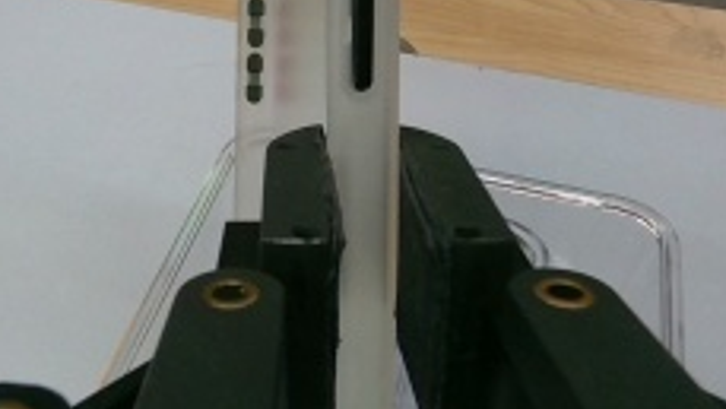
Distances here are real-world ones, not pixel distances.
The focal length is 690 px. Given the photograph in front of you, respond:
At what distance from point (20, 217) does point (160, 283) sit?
6.2cm

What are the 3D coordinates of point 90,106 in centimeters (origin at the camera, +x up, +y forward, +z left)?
(4.0, 27.0, 11.2)

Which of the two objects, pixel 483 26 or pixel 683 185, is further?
pixel 483 26

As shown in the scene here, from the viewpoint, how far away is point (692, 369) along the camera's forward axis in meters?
0.209

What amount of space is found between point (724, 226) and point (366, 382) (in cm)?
19.7

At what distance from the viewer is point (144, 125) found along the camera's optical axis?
264 mm

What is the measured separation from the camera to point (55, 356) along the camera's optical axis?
0.204 meters

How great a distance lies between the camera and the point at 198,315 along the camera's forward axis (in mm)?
67

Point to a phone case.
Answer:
[328, 1]

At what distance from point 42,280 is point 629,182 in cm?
20.3

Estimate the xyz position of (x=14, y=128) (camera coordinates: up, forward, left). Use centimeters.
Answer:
(3.0, 26.2, 14.0)

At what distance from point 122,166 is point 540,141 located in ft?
0.514

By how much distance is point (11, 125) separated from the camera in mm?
263

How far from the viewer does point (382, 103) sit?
7.8 cm

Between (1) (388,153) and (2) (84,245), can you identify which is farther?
(2) (84,245)

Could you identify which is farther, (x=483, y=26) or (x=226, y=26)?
(x=483, y=26)

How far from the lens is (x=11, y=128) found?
0.861 ft

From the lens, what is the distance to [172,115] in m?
0.268
